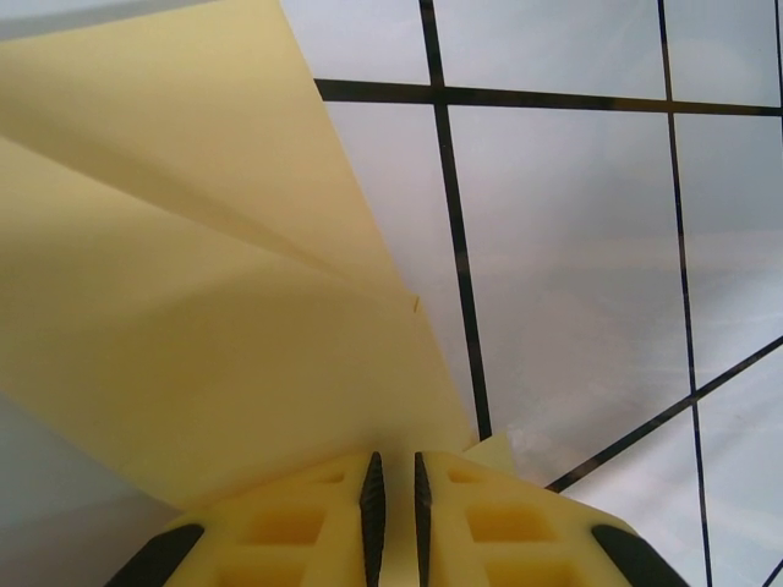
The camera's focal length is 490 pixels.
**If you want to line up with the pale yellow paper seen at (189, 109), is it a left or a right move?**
left

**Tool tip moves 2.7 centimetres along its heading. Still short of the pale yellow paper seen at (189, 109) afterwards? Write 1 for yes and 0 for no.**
0

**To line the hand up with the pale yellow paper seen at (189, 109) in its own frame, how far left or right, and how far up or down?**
left: 3.3 centimetres, up: 6.5 centimetres

